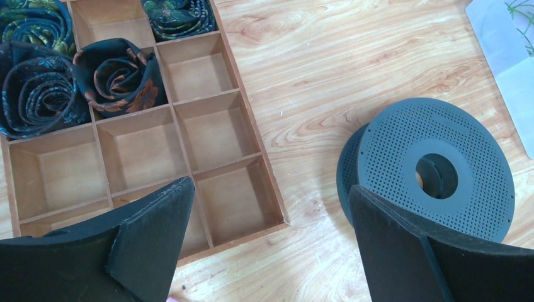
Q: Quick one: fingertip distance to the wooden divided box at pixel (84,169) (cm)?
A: That's about 28.4 cm.
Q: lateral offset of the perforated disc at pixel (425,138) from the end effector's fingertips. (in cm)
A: Just about 18.3 cm to the right.
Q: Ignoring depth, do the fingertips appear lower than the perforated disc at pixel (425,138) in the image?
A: Yes.
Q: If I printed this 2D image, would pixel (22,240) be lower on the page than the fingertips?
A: Yes.
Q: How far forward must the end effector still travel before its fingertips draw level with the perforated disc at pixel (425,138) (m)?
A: Looks like 0.146 m.
